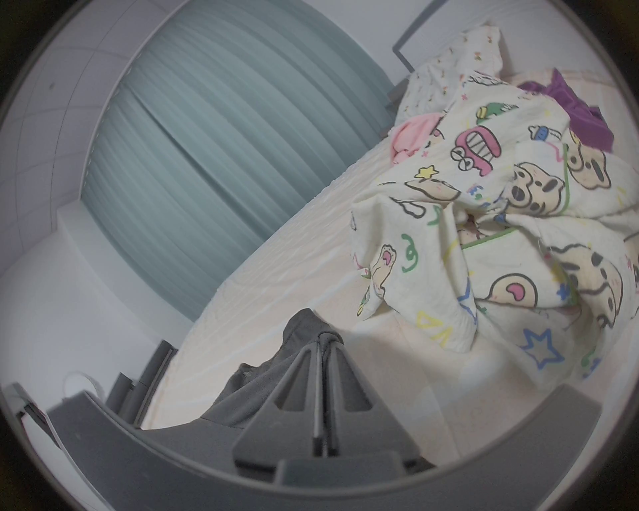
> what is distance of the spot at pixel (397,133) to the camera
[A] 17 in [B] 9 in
B
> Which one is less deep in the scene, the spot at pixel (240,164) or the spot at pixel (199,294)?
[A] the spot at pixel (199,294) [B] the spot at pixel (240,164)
B
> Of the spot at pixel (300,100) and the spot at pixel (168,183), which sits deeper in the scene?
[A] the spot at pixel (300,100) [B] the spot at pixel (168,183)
B
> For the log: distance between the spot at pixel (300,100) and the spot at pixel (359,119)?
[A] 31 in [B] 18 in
B
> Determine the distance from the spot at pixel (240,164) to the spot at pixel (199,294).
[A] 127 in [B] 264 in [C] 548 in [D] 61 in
D
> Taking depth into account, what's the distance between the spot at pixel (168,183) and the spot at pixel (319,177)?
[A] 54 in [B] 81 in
A
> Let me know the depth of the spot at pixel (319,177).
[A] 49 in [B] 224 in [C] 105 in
A
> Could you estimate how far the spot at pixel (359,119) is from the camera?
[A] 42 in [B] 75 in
A
